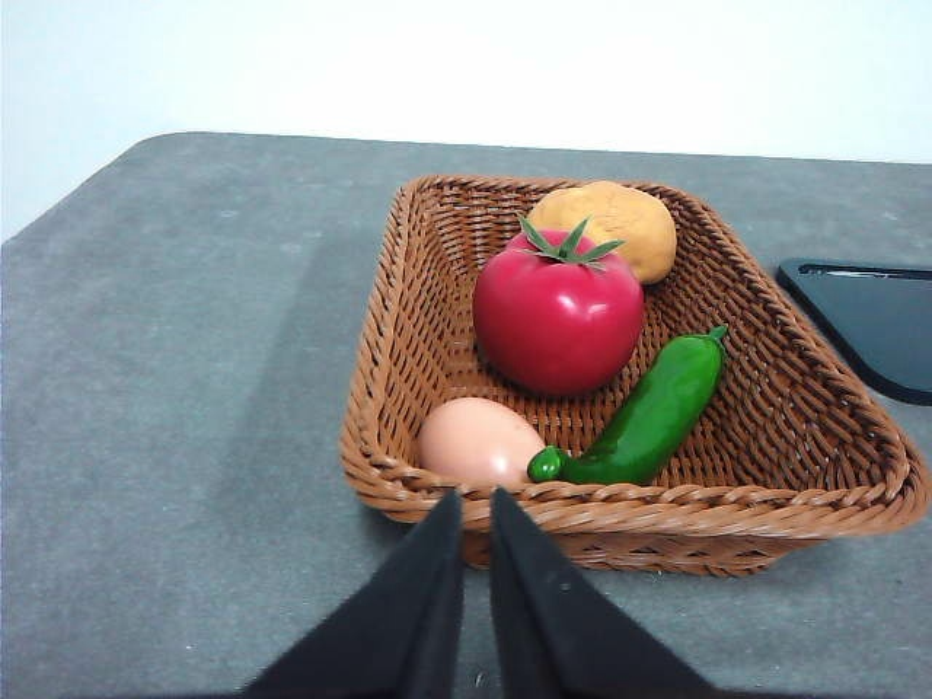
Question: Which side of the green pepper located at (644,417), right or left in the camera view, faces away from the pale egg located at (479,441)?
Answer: Right

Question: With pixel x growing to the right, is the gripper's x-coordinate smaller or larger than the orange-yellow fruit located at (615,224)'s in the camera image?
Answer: Smaller

